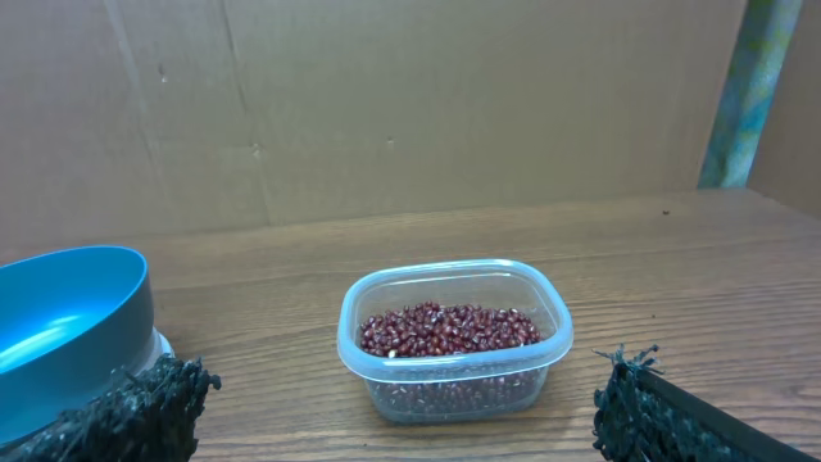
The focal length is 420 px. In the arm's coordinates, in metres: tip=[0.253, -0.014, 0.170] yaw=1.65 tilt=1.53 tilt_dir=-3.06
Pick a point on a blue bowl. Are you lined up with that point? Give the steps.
Blue bowl: at (49, 370)
Spot straight below the gripper: below the picture
Gap right in the picture ≈ -0.217 m
Gap up in the picture ≈ 0.110 m
Picture right, in the arm's axes = (cos(yaw), sin(yaw)) = (cos(1.65), sin(1.65)) = (-0.079, 0.997)
Picture up, in the arm's axes = (-sin(yaw), cos(yaw)) = (-0.997, -0.079)
Move = gap right * picture right + gap up * picture up = -0.217 * (-0.079, 0.997) + 0.110 * (-0.997, -0.079) = (-0.093, -0.225) m
Goal = tip + move = (0.253, -0.014) + (-0.093, -0.225) = (0.160, -0.239) m
Distance to move = sqrt((-0.093)^2 + (-0.225)^2) = 0.243 m
Lined up (within 0.02 m)? 0.243 >= 0.02, so no
